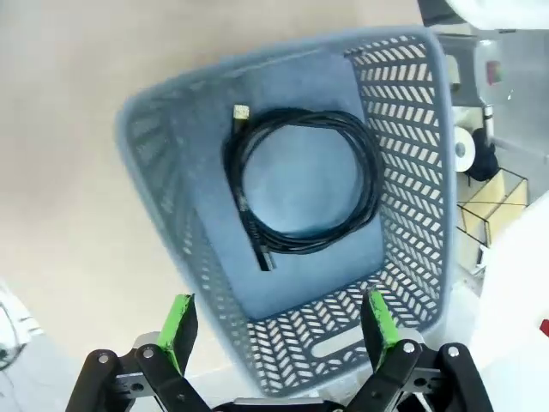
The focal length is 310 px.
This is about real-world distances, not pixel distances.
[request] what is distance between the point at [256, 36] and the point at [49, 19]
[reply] approximately 20.8 centimeters
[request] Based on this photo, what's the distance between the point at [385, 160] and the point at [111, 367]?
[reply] approximately 30.3 centimeters
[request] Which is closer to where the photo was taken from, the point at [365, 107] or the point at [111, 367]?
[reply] the point at [111, 367]
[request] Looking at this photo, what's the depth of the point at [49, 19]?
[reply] approximately 19.5 centimeters
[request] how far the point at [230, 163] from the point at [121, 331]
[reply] approximately 25.9 centimeters
